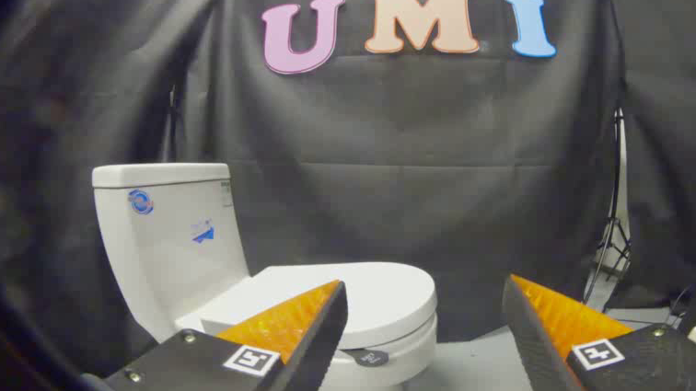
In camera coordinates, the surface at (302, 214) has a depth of 0.93 m.
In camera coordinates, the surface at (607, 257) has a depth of 0.83 m.
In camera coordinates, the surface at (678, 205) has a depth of 0.53 m.
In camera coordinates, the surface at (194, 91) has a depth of 0.95 m.
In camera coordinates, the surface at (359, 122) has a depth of 0.87 m.
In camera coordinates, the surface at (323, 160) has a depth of 0.90 m.
